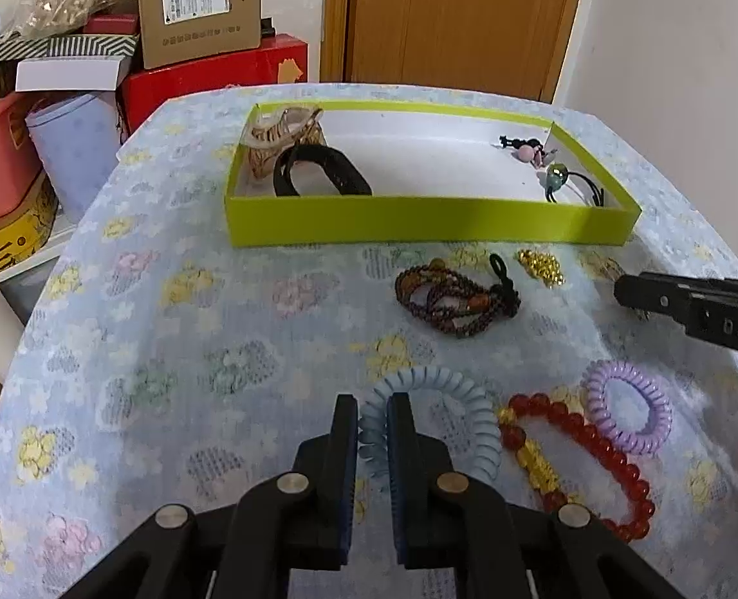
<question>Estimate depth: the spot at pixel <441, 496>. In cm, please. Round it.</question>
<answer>7 cm</answer>
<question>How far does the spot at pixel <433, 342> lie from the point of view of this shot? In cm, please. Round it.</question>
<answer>18 cm</answer>
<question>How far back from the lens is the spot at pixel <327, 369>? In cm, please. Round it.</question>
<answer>17 cm</answer>
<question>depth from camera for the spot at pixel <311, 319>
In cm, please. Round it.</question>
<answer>18 cm</answer>
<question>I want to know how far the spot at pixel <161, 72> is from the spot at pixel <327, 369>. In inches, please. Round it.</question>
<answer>29 in</answer>
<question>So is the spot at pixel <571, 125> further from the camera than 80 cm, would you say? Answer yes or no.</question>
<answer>no</answer>
